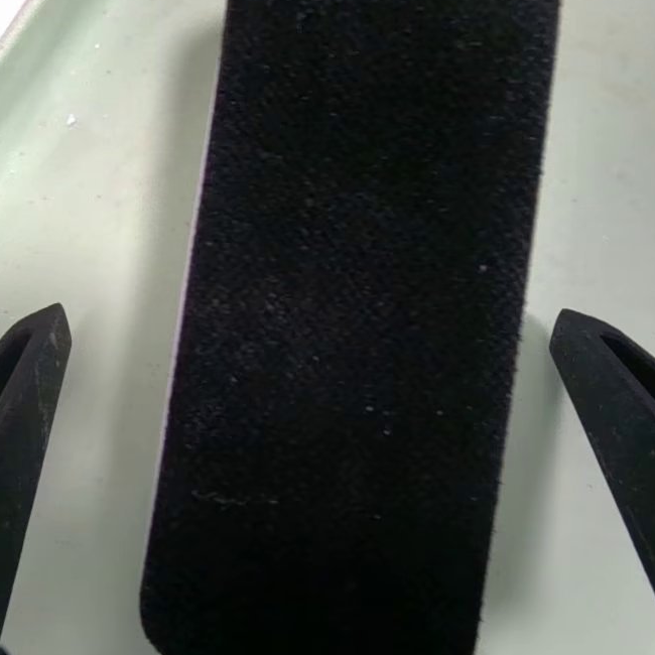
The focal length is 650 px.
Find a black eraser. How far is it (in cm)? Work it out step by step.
Position in the image: (356, 337)
Edge pixels: (184, 304), (517, 352)
Span in pixels = sqrt((517 - 184)^2 + (352 - 304)^2) = 336 px
Physical span: about 5.5 cm
Depth = focal length * physical span / span in pixels = 650 * 5.5 / 336 = 10.6 cm
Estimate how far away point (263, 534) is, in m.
0.106
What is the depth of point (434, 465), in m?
0.105
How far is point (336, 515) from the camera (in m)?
0.105
